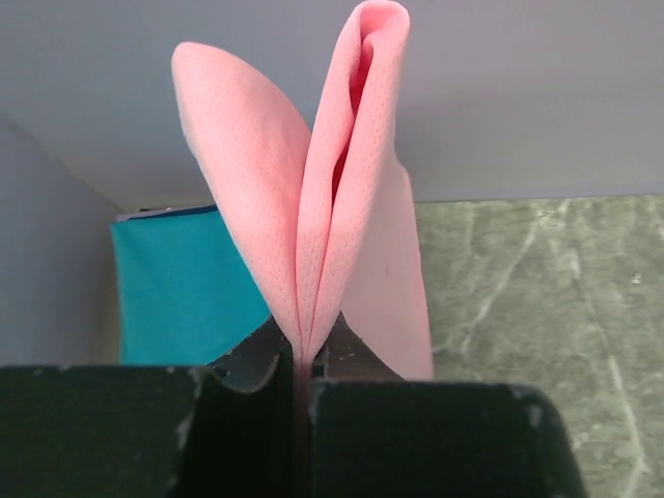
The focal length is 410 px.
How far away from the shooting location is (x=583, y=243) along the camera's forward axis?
0.42m

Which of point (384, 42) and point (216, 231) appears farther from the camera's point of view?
point (216, 231)

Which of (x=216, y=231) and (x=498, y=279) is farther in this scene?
(x=498, y=279)

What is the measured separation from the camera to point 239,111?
102mm

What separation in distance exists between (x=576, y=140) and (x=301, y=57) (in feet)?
0.80

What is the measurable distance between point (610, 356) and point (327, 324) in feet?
1.34

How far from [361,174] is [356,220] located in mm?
11

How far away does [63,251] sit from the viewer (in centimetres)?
38.1

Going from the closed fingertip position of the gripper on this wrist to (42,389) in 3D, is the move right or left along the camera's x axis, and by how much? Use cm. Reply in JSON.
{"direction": "left", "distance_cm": 1.8}

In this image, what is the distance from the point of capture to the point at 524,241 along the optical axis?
1.398 feet

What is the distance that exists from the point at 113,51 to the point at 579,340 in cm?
45.8

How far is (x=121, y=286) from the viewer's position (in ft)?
1.14

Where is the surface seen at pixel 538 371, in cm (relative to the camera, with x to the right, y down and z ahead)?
(20.2, 11.7, 39.1)

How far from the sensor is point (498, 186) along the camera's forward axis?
42.3 cm

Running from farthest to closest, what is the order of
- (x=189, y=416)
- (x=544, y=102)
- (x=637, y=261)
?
(x=637, y=261) > (x=544, y=102) > (x=189, y=416)

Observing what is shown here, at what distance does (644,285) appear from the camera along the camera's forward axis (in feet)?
1.33

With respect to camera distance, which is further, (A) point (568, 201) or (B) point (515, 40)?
(A) point (568, 201)

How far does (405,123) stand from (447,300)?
18.8 cm

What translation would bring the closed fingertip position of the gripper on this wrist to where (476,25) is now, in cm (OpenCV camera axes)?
(8.9, -14.6, 7.9)

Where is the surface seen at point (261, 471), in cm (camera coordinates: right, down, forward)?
(-1.1, 3.4, 6.2)

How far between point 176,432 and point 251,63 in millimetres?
267

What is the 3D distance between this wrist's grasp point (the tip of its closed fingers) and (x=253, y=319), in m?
0.21

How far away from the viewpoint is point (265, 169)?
100mm

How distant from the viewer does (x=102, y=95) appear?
286mm

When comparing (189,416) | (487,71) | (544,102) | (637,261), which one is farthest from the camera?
(637,261)

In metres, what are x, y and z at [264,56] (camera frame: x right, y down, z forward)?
(-0.041, -0.122, 0.252)

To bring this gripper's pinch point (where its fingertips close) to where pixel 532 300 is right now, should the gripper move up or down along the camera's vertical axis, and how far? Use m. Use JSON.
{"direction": "down", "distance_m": 0.032}
